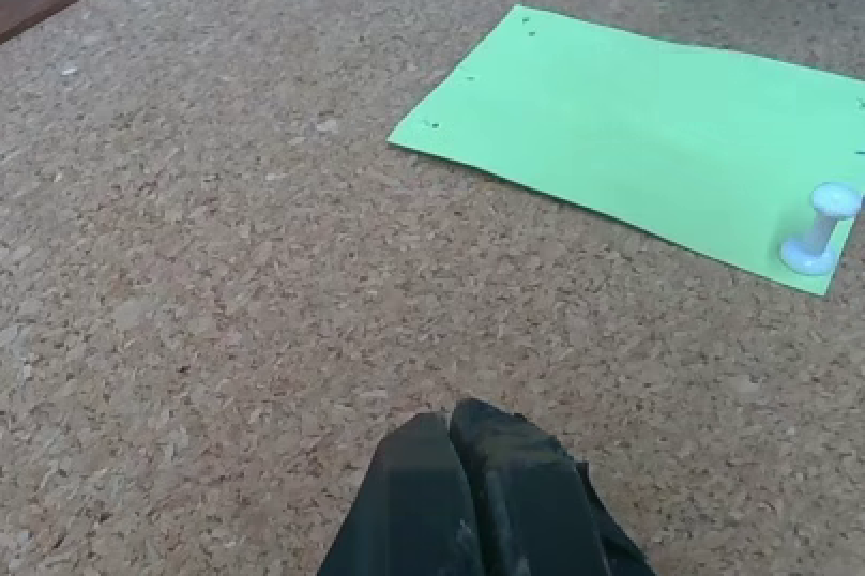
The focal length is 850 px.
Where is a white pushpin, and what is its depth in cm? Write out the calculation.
Position in the image: (806, 253)
Edge pixels: (800, 273), (844, 185)
Span in the image = √((844 - 800)² + (273 - 185)²) = 98 px
True span ≈ 1.4 cm
Depth = focal length · true span / span in the image = 850 · 1.4 / 98 = 12.1 cm
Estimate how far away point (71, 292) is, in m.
0.128
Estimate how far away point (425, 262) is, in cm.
13.0
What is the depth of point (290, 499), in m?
0.104
